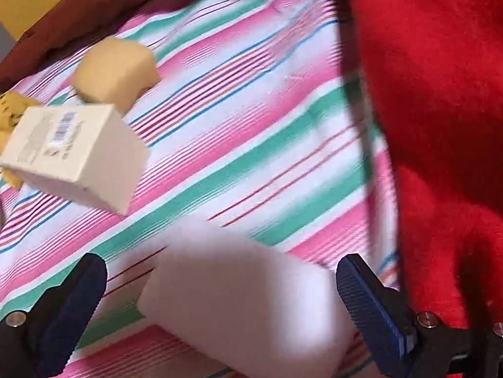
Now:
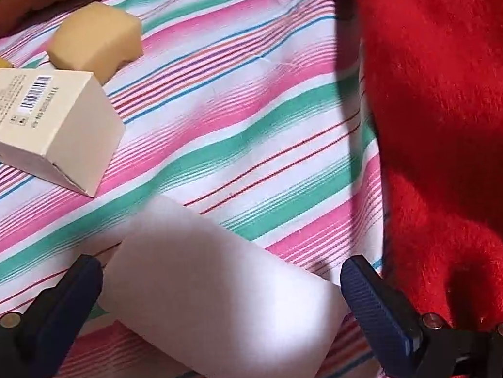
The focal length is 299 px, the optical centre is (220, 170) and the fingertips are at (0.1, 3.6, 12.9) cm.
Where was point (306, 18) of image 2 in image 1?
[310, 26]
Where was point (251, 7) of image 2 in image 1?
[256, 21]
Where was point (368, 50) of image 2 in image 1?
[363, 50]
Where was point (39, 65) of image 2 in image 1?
[65, 100]
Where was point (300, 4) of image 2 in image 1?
[302, 12]
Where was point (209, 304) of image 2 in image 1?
[238, 305]
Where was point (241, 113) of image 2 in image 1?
[256, 128]
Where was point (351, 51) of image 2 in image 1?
[355, 53]
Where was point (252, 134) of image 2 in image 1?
[268, 147]
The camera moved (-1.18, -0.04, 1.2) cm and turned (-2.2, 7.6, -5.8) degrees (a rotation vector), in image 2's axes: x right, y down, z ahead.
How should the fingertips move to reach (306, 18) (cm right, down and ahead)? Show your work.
In image 1: (310, 26)
Lens distortion: too large to triangulate
Depth ≈ 18.5 cm
Right of the camera ≈ 6.0 cm
Down from the camera ≈ -10.8 cm
Offset = (right, down, depth) − fingertips = (6.0, -10.8, 18.5) − (0.1, 3.6, 12.9) = (5.9, -14.4, 5.6) cm
Would the fingertips close on that exact spot? no
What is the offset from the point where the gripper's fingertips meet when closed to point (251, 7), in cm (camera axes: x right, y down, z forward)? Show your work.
In image 1: (256, 21)
Lens distortion: too large to triangulate
Depth ≈ 20.7 cm
Right of the camera ≈ 2.4 cm
Down from the camera ≈ -12.8 cm
Offset = (right, down, depth) − fingertips = (2.4, -12.8, 20.7) − (0.1, 3.6, 12.9) = (2.3, -16.4, 7.8) cm
Would the fingertips close on that exact spot? no
